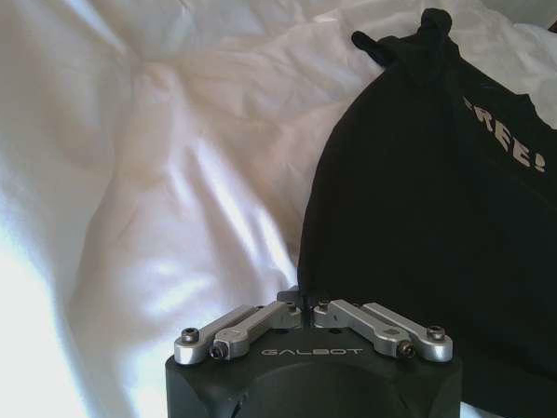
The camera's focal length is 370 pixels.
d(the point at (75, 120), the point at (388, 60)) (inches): 15.1
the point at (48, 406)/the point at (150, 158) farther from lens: point at (150, 158)
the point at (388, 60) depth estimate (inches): 18.3
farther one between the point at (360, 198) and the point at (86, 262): point at (360, 198)
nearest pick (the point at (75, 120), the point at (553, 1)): point at (75, 120)
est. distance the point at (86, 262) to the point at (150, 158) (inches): 3.3
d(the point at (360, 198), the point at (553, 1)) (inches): 148.0
